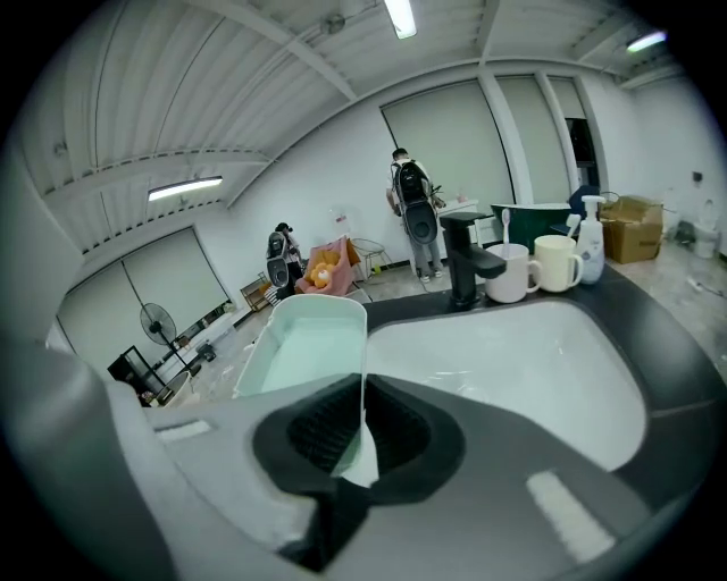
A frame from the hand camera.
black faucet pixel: (x=465, y=260)
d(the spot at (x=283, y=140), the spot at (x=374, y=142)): 1.6 metres.
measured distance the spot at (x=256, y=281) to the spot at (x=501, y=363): 4.7 metres.
